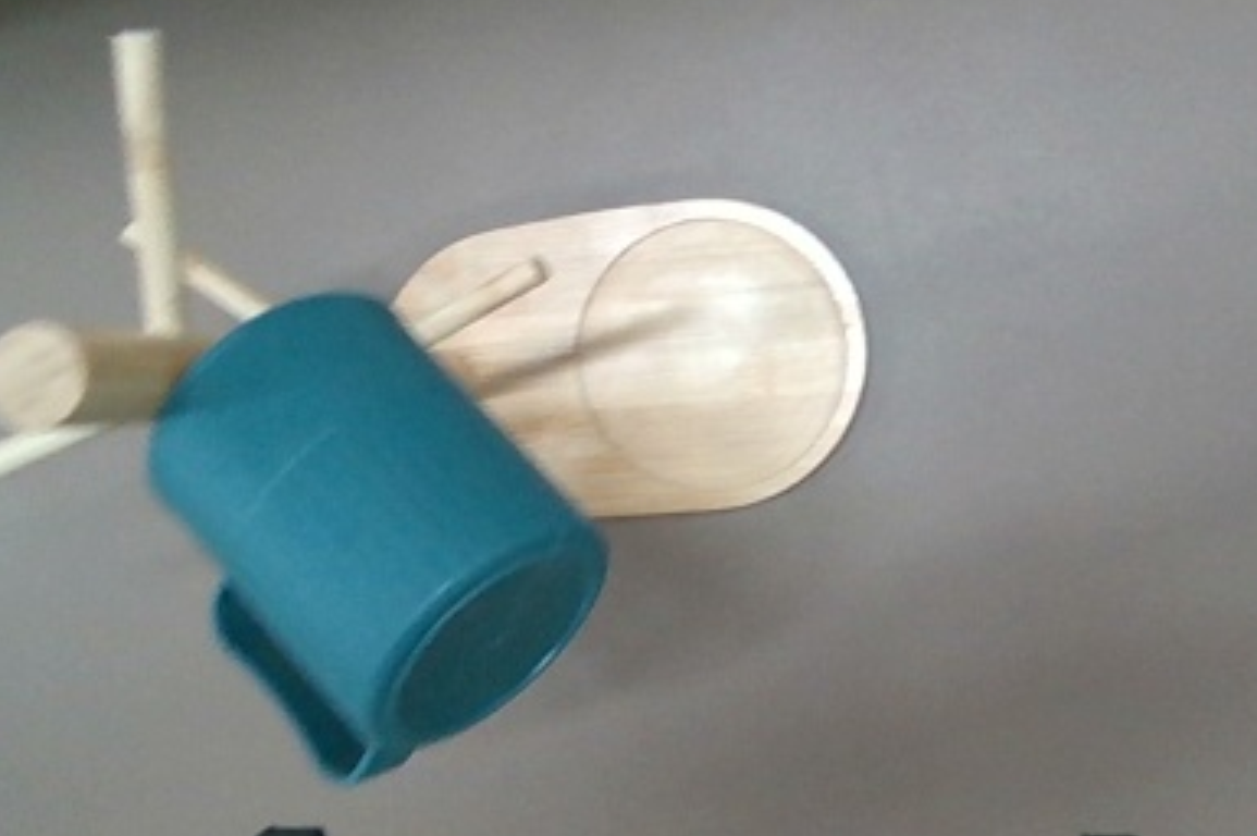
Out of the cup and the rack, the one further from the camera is the rack.
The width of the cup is 0.122 meters.
